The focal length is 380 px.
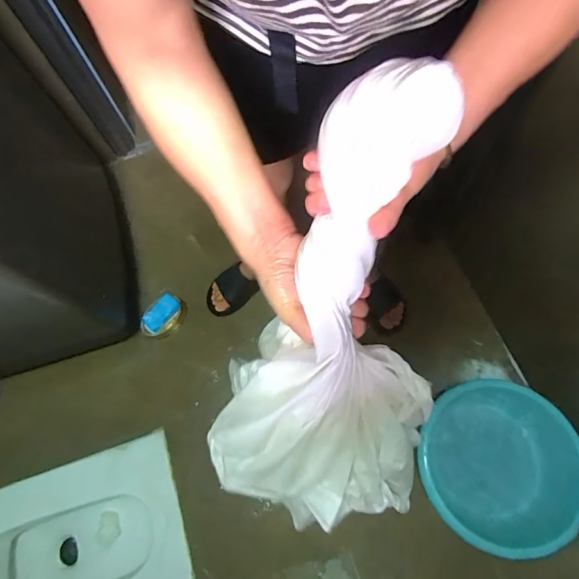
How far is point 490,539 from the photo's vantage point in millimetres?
833

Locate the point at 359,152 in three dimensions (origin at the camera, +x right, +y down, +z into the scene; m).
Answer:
(0.051, -0.099, 0.273)

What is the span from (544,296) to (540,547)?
65.0cm

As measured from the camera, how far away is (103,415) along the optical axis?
104.6cm

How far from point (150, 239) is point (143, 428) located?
58.8 cm

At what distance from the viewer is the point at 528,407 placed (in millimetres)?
923

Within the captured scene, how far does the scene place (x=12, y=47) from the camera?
0.853 meters

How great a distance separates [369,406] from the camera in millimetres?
356

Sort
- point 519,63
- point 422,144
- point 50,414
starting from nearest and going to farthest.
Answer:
point 422,144 → point 519,63 → point 50,414

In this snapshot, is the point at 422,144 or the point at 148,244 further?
the point at 148,244

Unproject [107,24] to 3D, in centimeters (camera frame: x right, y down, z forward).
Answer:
(-13.4, -19.4, 27.7)

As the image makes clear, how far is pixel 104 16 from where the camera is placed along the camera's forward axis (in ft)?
0.892

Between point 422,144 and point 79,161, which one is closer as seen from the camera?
point 422,144

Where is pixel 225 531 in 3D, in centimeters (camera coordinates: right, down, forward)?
(-15.4, 58.5, 91.4)

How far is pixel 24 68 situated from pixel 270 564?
4.262ft

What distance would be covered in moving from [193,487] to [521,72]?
1.034 meters

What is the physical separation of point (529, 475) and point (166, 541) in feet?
2.833

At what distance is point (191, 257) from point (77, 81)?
580 mm

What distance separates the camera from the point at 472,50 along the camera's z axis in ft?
1.025

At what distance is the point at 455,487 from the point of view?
0.908 m

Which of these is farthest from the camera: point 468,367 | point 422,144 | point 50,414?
point 468,367

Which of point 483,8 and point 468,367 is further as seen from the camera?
point 468,367

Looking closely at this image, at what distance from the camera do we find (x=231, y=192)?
348mm
